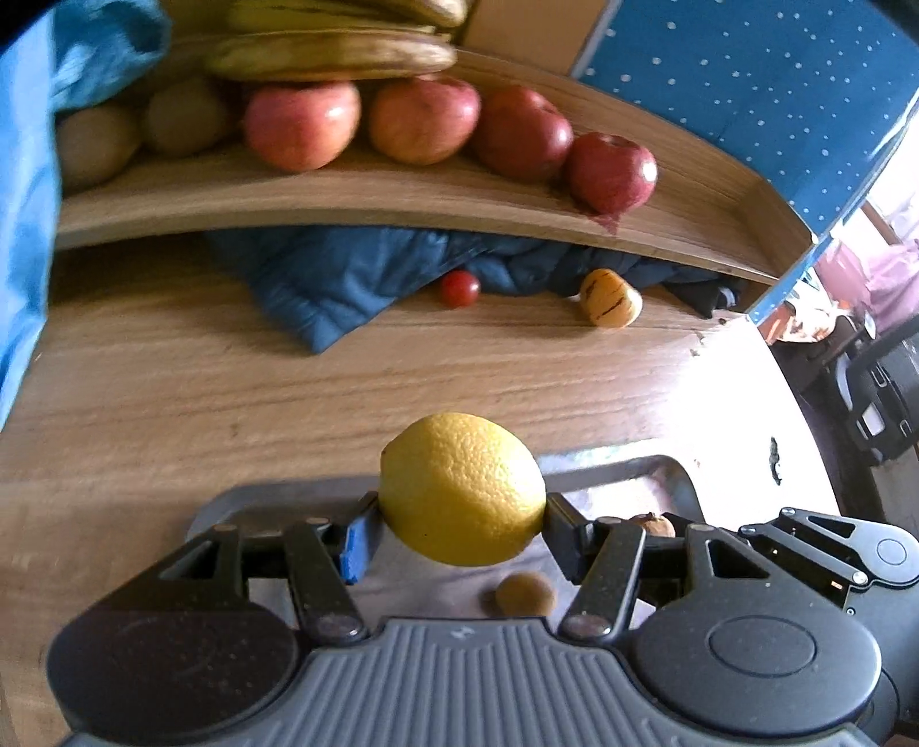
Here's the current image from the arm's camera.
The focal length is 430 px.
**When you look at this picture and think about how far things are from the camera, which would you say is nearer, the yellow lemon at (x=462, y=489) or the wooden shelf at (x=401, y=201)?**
the yellow lemon

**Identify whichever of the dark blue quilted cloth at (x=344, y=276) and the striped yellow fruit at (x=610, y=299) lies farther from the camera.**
the striped yellow fruit

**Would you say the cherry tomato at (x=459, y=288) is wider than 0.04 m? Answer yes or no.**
no

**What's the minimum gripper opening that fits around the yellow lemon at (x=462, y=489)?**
0.054 m

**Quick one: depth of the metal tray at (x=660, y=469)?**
0.258 m

